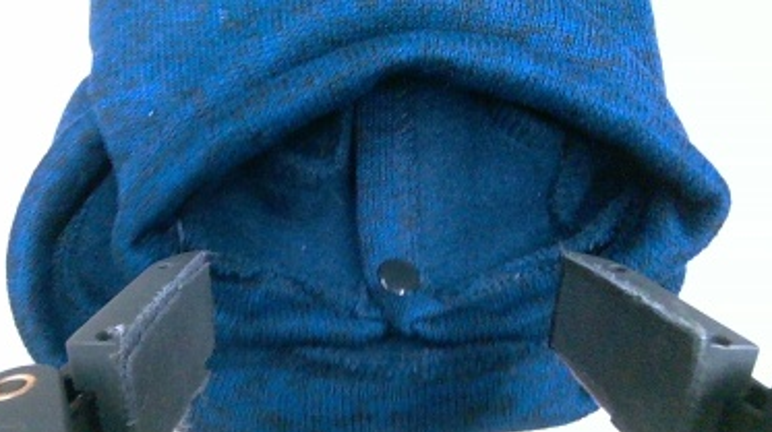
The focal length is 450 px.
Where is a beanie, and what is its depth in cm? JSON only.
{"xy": [383, 147], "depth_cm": 11.7}
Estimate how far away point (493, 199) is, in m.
0.12
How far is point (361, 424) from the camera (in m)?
0.11
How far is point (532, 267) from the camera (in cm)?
11.6
